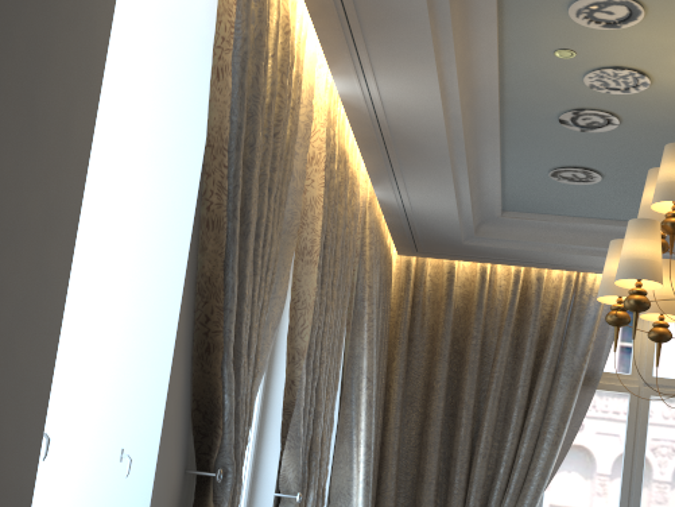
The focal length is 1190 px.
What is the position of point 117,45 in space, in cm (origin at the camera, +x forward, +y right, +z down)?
(597, -108, -102)

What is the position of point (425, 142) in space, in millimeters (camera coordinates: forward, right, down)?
(8661, 626, -790)

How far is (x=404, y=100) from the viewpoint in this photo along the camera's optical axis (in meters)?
7.91

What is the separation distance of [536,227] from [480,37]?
4062 mm

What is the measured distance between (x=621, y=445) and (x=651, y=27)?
39.4 ft

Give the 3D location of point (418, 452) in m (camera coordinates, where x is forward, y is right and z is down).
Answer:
(11.78, 0.80, 1.97)

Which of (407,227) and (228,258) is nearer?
(228,258)

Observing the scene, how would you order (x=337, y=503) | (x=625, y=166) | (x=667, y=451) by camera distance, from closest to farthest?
(x=625, y=166), (x=337, y=503), (x=667, y=451)

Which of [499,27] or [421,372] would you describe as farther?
[421,372]

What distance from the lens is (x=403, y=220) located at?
10.8 meters

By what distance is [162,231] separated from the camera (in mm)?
5696

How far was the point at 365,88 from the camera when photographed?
7794 mm

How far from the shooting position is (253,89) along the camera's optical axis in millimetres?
6036

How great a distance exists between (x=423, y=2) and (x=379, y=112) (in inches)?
69.2

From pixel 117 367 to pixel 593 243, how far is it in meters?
6.48

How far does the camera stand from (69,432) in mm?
5517

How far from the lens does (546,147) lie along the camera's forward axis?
9221 millimetres

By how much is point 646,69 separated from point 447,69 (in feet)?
4.10

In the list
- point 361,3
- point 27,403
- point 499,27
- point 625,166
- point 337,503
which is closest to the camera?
point 27,403

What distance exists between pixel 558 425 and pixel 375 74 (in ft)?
16.5

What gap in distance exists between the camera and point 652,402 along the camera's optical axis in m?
18.1

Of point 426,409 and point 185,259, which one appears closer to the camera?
point 185,259

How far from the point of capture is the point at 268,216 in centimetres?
646
